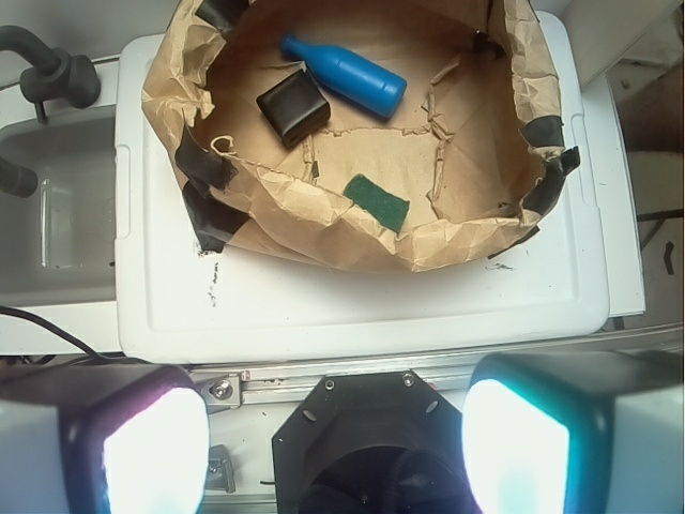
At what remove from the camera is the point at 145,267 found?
0.972 ft

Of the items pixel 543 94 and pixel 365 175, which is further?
pixel 365 175

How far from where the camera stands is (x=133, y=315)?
293 mm

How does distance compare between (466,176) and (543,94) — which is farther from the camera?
(466,176)

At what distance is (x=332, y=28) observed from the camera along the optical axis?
303mm

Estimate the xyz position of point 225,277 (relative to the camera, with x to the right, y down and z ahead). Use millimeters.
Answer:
(-84, 13, 295)

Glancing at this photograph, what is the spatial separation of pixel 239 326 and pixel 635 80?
0.432 m

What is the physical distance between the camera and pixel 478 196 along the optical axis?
0.969 feet

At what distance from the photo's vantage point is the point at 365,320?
29.0 centimetres

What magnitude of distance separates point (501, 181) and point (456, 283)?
9.5 cm

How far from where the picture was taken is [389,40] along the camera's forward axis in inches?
11.99

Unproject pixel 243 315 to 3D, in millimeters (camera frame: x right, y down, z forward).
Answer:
(-68, 44, 292)

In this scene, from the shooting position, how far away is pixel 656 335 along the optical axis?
0.931ft

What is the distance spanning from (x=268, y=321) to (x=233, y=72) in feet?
0.739

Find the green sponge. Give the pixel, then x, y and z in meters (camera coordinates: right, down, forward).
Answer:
(377, 202), at (0.040, -0.046, 0.275)

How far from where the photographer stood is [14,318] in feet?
0.979

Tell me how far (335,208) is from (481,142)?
7.29 inches
